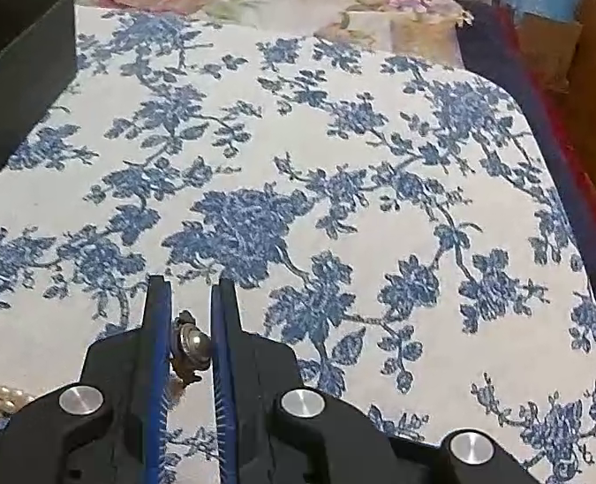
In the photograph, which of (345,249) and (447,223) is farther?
(447,223)

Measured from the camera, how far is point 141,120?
28.4 centimetres

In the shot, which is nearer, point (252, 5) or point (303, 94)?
point (303, 94)

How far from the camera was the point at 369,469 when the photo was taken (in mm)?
73

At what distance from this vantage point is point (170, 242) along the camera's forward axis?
22.7cm

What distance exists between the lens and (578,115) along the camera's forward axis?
5.385 ft

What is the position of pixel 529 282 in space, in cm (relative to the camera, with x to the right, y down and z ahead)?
(11.2, 2.2, 24.5)

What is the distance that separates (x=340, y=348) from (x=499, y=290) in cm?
8.6

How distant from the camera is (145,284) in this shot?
0.681ft

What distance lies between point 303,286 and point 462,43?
1136 millimetres

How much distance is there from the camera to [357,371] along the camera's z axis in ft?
0.65

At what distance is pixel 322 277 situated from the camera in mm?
228

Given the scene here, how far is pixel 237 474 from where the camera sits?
75 mm

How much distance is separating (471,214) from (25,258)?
214 mm

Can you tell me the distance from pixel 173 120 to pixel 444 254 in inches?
6.30

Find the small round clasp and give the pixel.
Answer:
(192,348)

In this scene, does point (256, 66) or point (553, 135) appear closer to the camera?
point (256, 66)

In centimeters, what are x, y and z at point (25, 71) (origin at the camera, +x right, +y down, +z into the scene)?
(-13.4, -8.3, 23.6)
